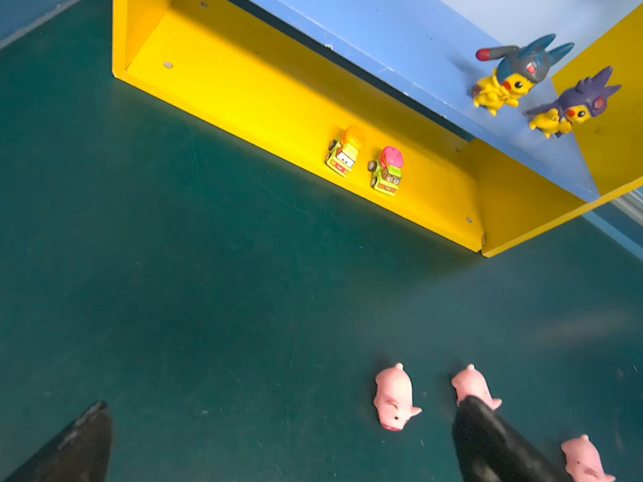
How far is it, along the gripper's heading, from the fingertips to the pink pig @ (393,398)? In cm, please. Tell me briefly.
Estimated 12.7 centimetres.

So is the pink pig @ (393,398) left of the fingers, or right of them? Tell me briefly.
Hmm, right.

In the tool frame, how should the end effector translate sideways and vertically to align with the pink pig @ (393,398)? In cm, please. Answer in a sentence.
It's 9.2 centimetres to the right and 17.2 centimetres down.

